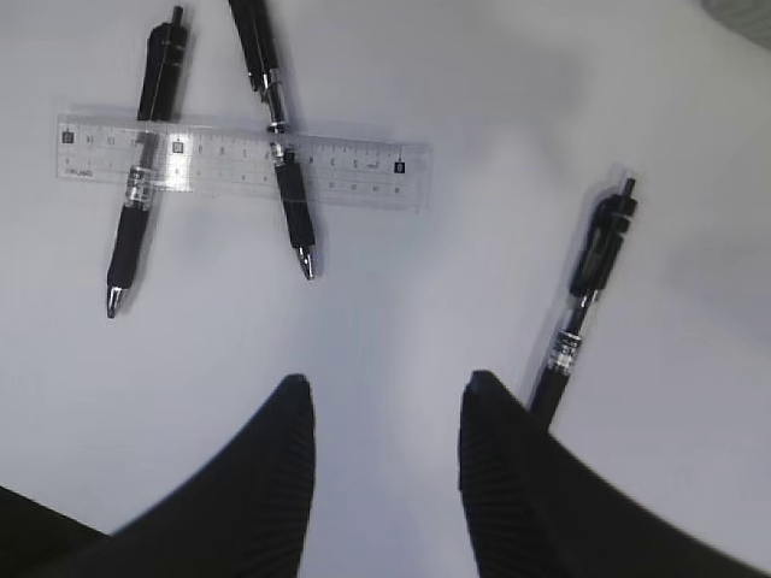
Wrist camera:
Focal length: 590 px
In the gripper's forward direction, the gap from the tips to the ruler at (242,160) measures 17 cm.
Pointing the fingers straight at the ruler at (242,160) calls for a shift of 6 cm left and 1 cm up.
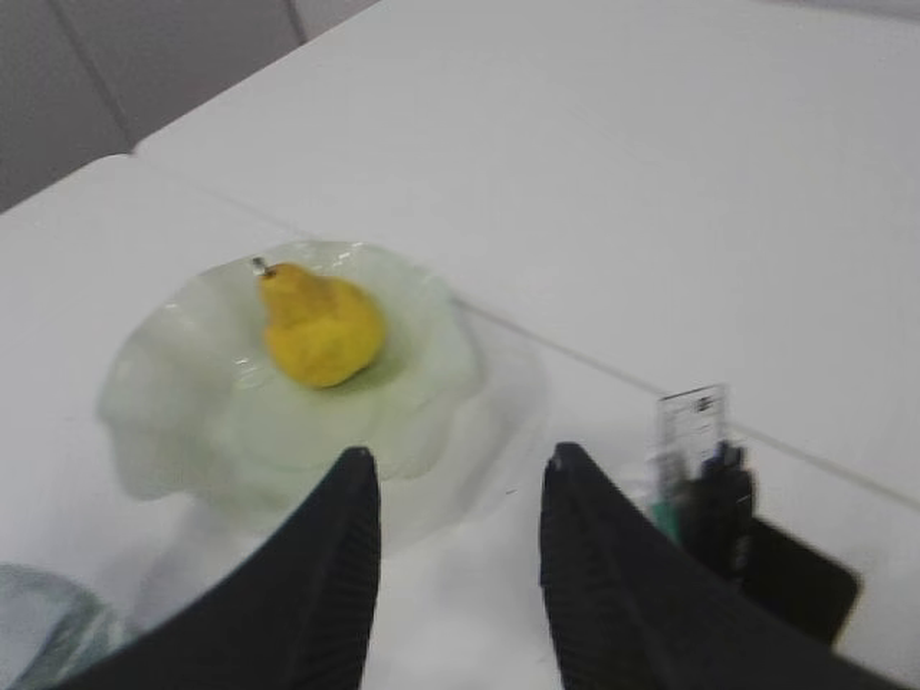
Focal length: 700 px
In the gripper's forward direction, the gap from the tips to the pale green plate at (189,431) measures 27 cm.
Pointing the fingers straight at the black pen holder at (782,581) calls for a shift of 11 cm right and 10 cm down.
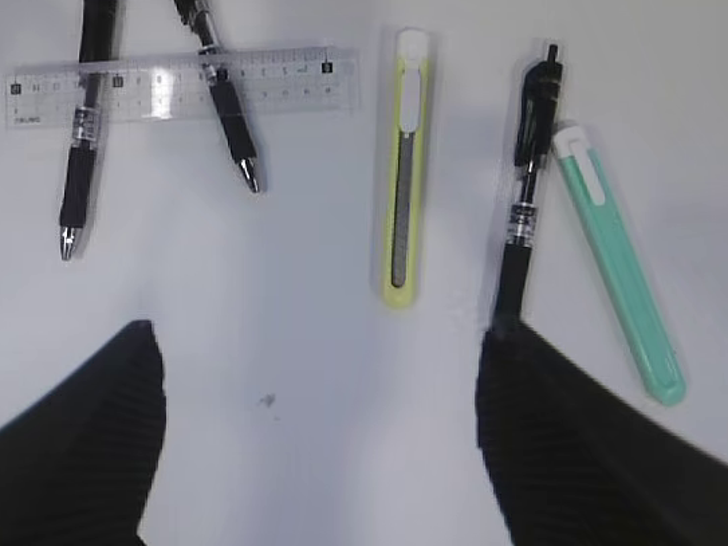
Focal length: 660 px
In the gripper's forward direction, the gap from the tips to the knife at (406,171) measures 18 cm.
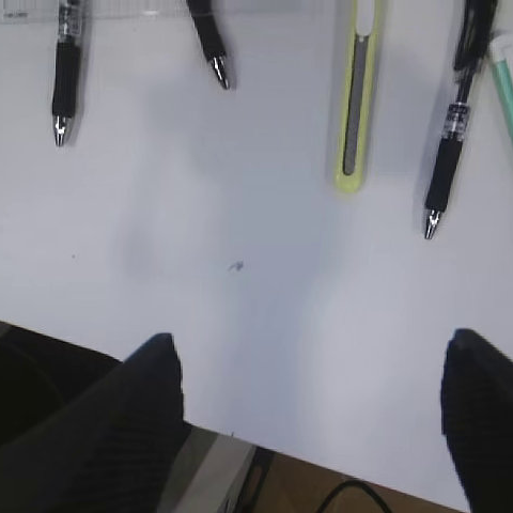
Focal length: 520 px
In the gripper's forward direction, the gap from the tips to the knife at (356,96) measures 18 cm.
